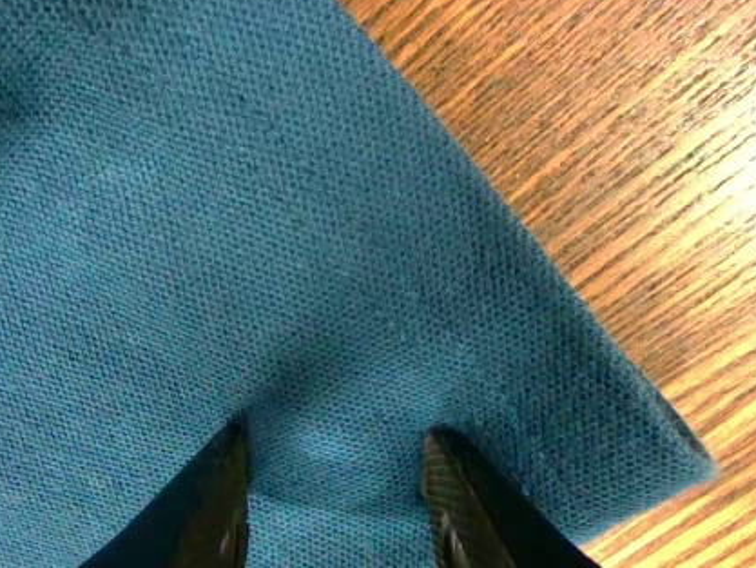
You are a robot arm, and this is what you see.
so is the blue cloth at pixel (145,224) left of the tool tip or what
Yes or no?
yes
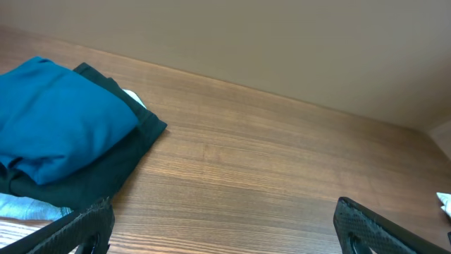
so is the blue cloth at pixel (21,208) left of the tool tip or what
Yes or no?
yes
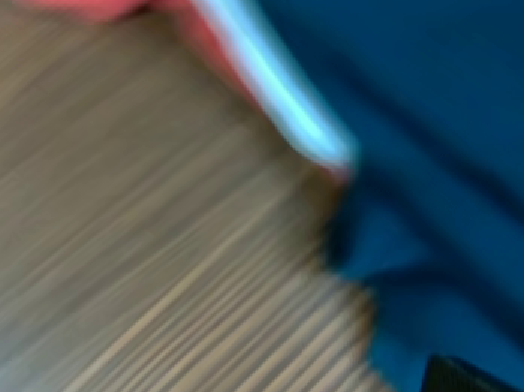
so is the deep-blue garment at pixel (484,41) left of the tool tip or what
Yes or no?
no
